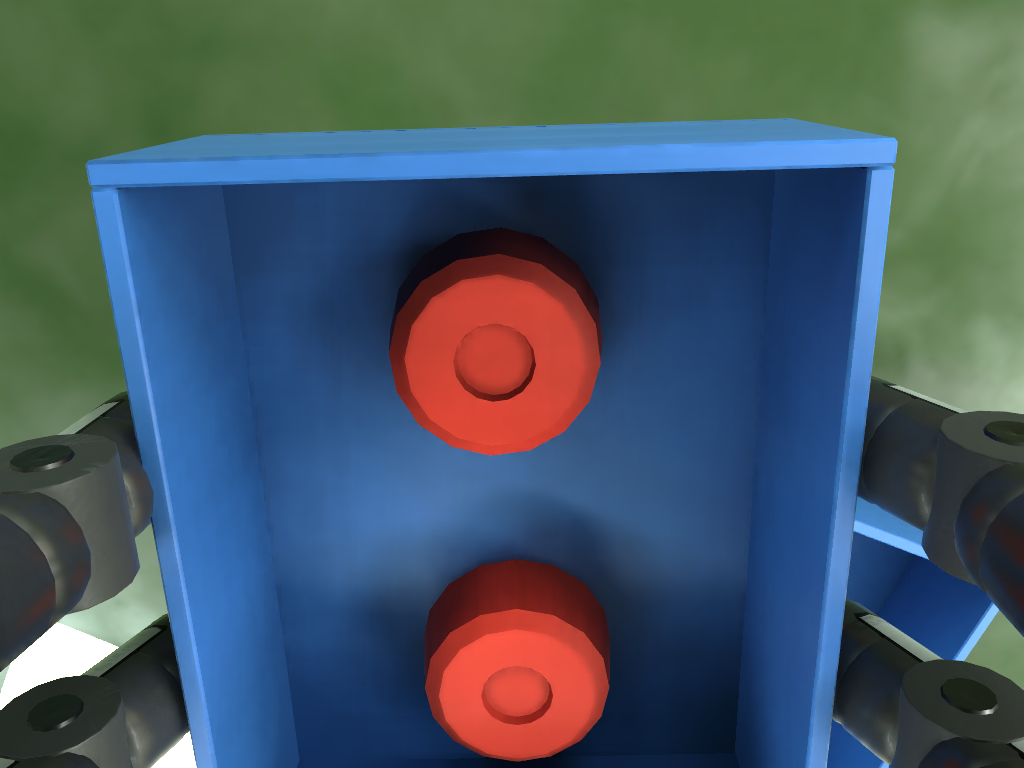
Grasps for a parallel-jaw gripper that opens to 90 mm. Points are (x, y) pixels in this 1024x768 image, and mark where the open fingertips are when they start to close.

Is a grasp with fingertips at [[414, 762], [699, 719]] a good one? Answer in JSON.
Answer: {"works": false, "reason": "slips"}

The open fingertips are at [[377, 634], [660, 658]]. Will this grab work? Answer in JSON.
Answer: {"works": true}

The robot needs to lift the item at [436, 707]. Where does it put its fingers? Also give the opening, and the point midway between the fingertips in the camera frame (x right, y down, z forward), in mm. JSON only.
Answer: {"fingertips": [[372, 646], [667, 645]], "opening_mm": 53, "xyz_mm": [1, 47, 159]}

